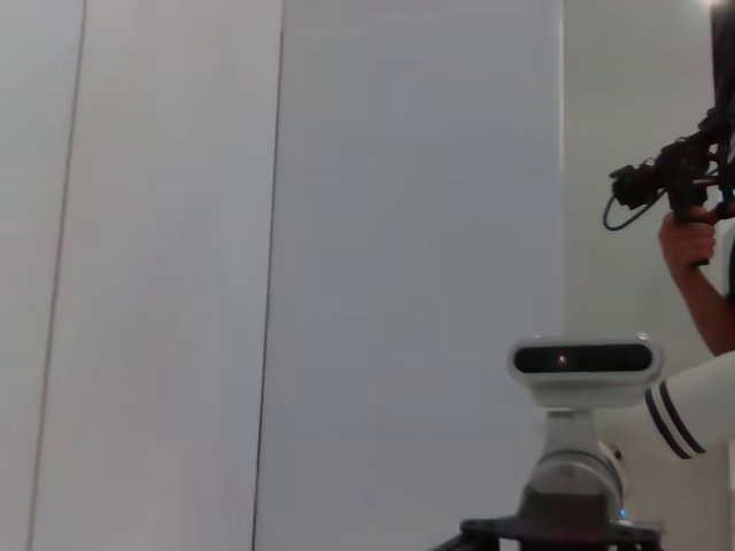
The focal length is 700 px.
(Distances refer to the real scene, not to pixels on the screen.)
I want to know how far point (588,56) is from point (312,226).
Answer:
55.0 inches
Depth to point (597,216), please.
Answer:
75.8 inches
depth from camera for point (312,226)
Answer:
37.7 inches
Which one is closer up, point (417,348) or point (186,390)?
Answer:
Point (186,390)
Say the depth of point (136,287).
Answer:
26.8 inches
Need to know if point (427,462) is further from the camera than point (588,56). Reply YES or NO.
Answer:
NO
